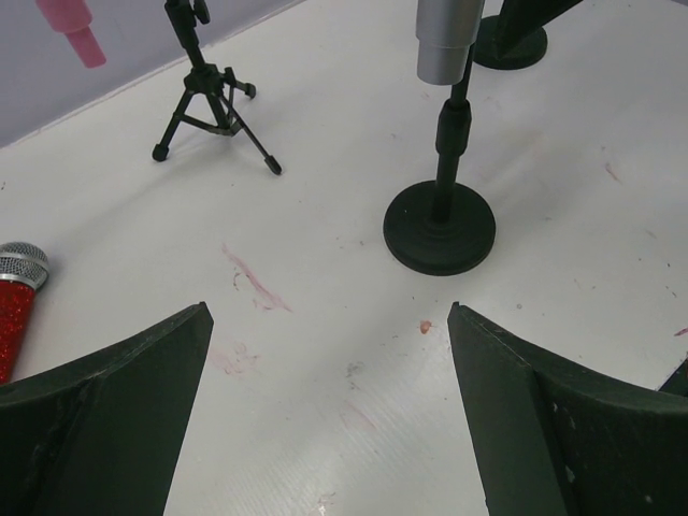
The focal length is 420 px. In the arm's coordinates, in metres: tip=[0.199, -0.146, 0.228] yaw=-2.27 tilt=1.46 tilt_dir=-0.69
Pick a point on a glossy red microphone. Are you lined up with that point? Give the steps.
Glossy red microphone: pixel (23, 260)
Spot straight below the gripper: (366, 439)
Offset right in the image ≈ -0.324 m
Offset up in the image ≈ 0.157 m
Image right, in the arm's axes = (cos(yaw), sin(yaw)) = (cos(-2.27), sin(-2.27)) = (-0.644, -0.765)
Image up, in the arm's axes = (-sin(yaw), cos(yaw)) = (0.765, -0.644)
Move = offset right × image right + offset up × image up = -0.324 × (-0.644, -0.765) + 0.157 × (0.765, -0.644) = (0.329, 0.147) m
Target = tip + move = (0.199, -0.146) + (0.329, 0.147) = (0.528, 0.001) m
Length of the move = √(0.329² + 0.147²) = 0.360 m
Lined up (within 0.02 m)? 0.360 ≥ 0.02, so no
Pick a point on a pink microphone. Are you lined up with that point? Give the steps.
Pink microphone: pixel (66, 20)
Spot straight below the gripper: (366, 439)
Offset right in the image ≈ -0.213 m
Offset up in the image ≈ 0.268 m
Image right, in the arm's axes = (cos(yaw), sin(yaw)) = (cos(-2.27), sin(-2.27)) = (-0.644, -0.765)
Image up, in the arm's axes = (-sin(yaw), cos(yaw)) = (0.765, -0.644)
Move = offset right × image right + offset up × image up = -0.213 × (-0.644, -0.765) + 0.268 × (0.765, -0.644) = (0.342, -0.010) m
Target = tip + move = (0.199, -0.146) + (0.342, -0.010) = (0.541, -0.156) m
Length of the move = √(0.342² + (-0.010)²) = 0.342 m
Lined up (within 0.02 m)? 0.342 ≥ 0.02, so no
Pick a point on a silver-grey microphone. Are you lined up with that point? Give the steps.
Silver-grey microphone: pixel (447, 24)
Spot straight below the gripper: (366, 439)
Offset right in the image ≈ 0.056 m
Offset up in the image ≈ 0.136 m
Image right, in the arm's axes = (cos(yaw), sin(yaw)) = (cos(-2.27), sin(-2.27)) = (-0.644, -0.765)
Image up, in the arm's axes = (-sin(yaw), cos(yaw)) = (0.765, -0.644)
Move = offset right × image right + offset up × image up = 0.056 × (-0.644, -0.765) + 0.136 × (0.765, -0.644) = (0.068, -0.130) m
Target = tip + move = (0.199, -0.146) + (0.068, -0.130) = (0.267, -0.276) m
Length of the move = √(0.068² + (-0.130)²) = 0.147 m
Lined up (within 0.02 m)? 0.147 ≥ 0.02, so no
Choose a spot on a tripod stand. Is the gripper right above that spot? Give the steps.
Tripod stand: pixel (204, 81)
Spot straight below the gripper: (366, 439)
Offset right in the image ≈ -0.157 m
Offset up in the image ≈ 0.339 m
Image right, in the arm's axes = (cos(yaw), sin(yaw)) = (cos(-2.27), sin(-2.27)) = (-0.644, -0.765)
Image up, in the arm's axes = (-sin(yaw), cos(yaw)) = (0.765, -0.644)
Move = offset right × image right + offset up × image up = -0.157 × (-0.644, -0.765) + 0.339 × (0.765, -0.644) = (0.360, -0.098) m
Target = tip + move = (0.199, -0.146) + (0.360, -0.098) = (0.559, -0.244) m
Length of the move = √(0.360² + (-0.098)²) = 0.373 m
Lined up (within 0.02 m)? 0.373 ≥ 0.02, so no
